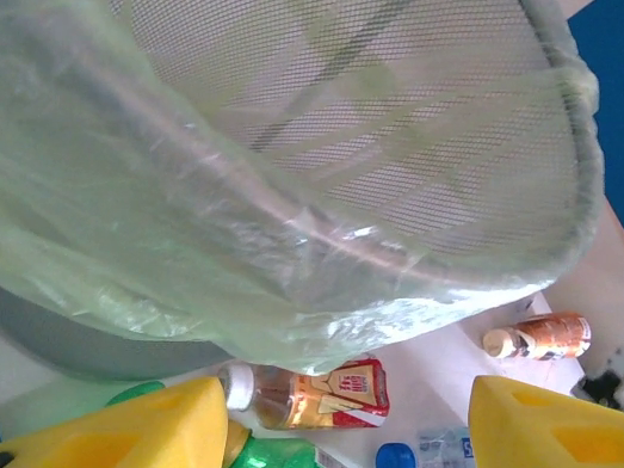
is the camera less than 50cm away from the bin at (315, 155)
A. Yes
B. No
A. Yes
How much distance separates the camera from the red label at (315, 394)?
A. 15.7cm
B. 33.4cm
B. 33.4cm
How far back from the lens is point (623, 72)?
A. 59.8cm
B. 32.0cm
A. 59.8cm
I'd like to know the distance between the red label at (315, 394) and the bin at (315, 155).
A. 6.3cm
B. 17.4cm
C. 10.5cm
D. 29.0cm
B. 17.4cm
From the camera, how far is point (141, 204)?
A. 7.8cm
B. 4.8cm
A. 7.8cm
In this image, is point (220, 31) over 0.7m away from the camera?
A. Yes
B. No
B. No
